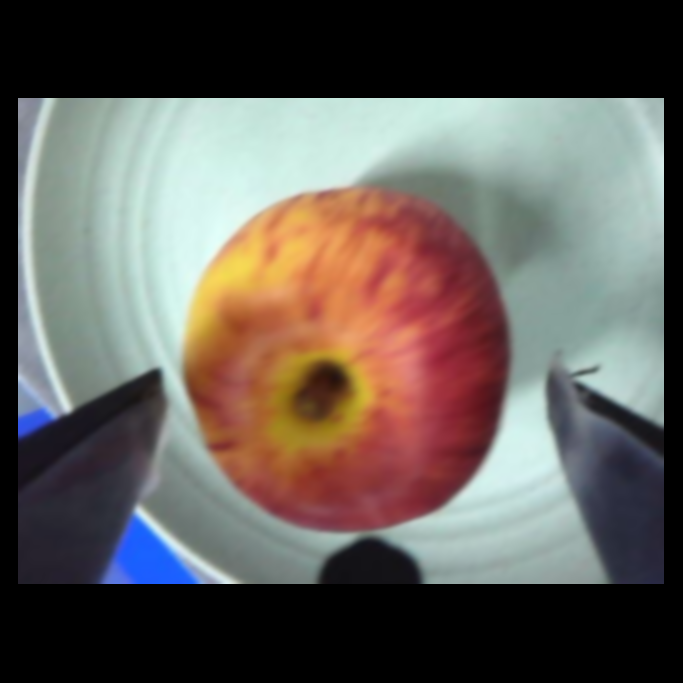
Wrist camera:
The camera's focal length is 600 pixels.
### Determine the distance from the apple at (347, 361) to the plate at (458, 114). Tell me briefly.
Straight line: 8.0 cm.

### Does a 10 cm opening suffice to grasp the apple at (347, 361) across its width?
Yes.

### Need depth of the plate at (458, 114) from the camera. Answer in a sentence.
I'd estimate 15.7 cm.

